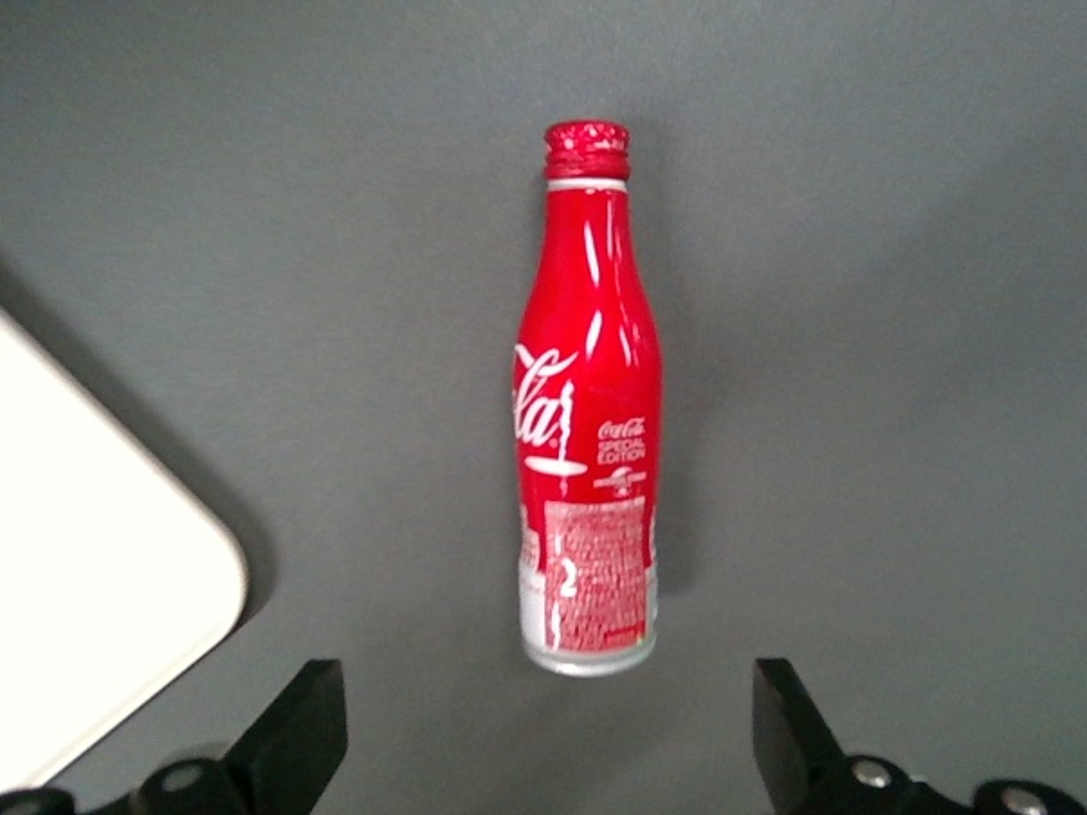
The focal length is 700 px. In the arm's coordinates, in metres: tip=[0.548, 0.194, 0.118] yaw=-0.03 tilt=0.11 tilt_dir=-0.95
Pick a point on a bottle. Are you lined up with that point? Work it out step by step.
Bottle: pixel (586, 359)
Spot straight below the gripper: (541, 539)
Gap right in the picture: about 0.017 m
Gap up in the picture: about 0.061 m
Picture right, in the arm's axes = (cos(yaw), sin(yaw)) = (cos(-0.03), sin(-0.03)) = (1.000, -0.030)
Picture up, in the arm's axes = (-sin(yaw), cos(yaw)) = (0.030, 1.000)
Move = gap right * picture right + gap up * picture up = 0.017 * (1.000, -0.030) + 0.061 * (0.030, 1.000) = (0.019, 0.060) m
New position = tip + move = (0.548, 0.194) + (0.019, 0.060) = (0.567, 0.254) m
Distance to move = sqrt(0.019^2 + 0.060^2) = 0.063 m
Lined up (within 0.02 m)? 0.063 >= 0.02, so no
